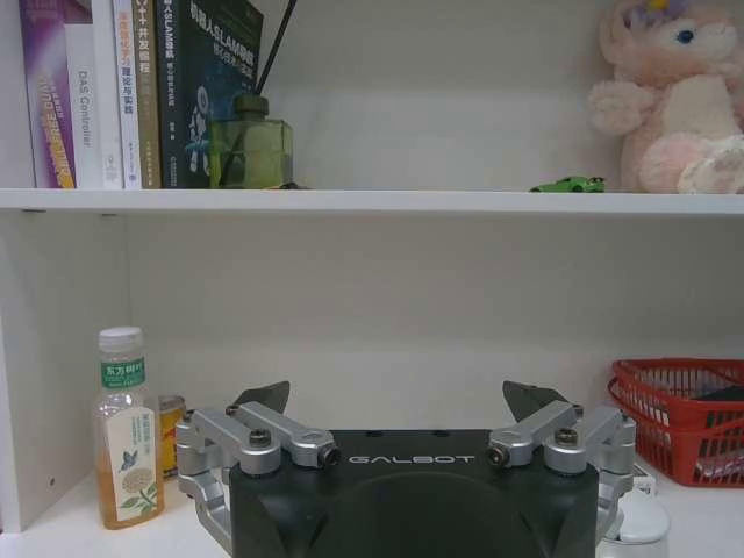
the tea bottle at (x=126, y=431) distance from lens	46.3 cm.
